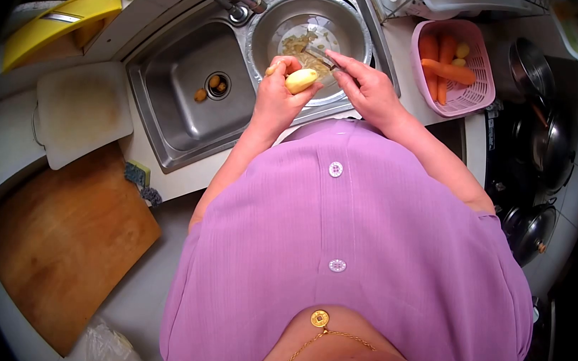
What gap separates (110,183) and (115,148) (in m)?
0.128

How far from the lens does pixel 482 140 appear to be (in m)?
0.490

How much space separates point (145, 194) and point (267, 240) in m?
0.628

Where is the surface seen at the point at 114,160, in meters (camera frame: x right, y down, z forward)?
(-0.628, -0.073, 0.593)

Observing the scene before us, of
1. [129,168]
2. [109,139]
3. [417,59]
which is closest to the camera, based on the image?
[417,59]

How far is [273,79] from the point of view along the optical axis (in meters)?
0.276

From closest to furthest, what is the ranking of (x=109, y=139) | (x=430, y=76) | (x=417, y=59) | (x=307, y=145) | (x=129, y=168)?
(x=307, y=145), (x=417, y=59), (x=430, y=76), (x=109, y=139), (x=129, y=168)

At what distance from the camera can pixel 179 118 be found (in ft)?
2.343

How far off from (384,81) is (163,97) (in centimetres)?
71.4

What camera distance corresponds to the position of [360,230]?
18.4cm

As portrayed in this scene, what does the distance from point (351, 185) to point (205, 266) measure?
16.0cm

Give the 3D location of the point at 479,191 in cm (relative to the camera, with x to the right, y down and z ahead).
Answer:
(29.5, 1.7, 24.1)

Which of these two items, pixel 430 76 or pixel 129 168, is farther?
pixel 129 168

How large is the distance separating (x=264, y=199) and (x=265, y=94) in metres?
0.154

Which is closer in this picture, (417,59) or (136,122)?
(417,59)

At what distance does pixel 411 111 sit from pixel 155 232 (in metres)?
0.985

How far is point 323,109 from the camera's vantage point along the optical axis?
549 millimetres

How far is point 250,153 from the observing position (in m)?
0.318

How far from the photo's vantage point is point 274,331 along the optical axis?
0.143 meters

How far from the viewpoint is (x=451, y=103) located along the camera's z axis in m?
0.433

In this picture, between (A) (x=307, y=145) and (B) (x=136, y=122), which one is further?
(B) (x=136, y=122)

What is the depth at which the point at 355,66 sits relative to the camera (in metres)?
0.258

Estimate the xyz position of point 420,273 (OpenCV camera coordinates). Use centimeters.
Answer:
(10.7, 7.6, 14.2)
